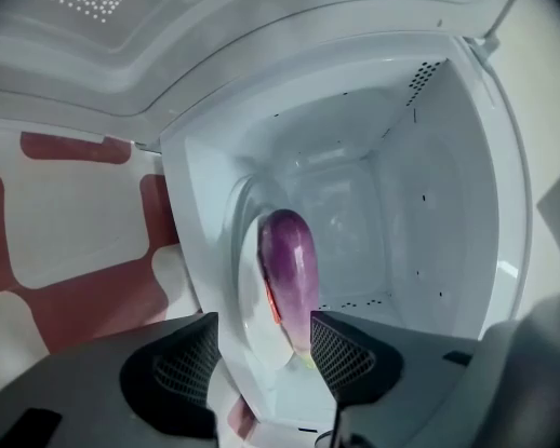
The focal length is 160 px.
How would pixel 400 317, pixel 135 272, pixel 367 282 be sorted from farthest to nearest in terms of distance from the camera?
pixel 367 282
pixel 400 317
pixel 135 272

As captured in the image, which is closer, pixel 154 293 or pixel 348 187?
pixel 154 293

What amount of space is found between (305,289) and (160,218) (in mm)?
139

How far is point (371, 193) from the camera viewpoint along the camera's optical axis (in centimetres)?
29.1

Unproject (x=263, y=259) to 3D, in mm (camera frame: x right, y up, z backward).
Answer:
(-13, -29, -130)

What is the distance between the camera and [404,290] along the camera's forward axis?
227mm

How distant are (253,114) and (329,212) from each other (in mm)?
246

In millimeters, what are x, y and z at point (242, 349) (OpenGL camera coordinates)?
(-33, -117, -126)

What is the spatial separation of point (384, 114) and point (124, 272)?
0.848 feet

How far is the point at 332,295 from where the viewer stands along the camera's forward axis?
321 mm

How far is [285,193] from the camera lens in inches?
12.50

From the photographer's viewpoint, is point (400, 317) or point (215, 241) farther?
point (400, 317)

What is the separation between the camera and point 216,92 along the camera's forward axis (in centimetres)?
7.7

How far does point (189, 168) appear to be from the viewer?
10.6 centimetres

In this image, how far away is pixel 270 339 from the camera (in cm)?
13.4

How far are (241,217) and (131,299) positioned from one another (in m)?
0.115

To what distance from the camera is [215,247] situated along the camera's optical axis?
119mm

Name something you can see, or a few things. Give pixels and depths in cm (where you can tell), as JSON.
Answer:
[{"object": "microwave", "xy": [439, 174]}, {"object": "eggplant", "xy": [288, 266], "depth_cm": 12.0}]
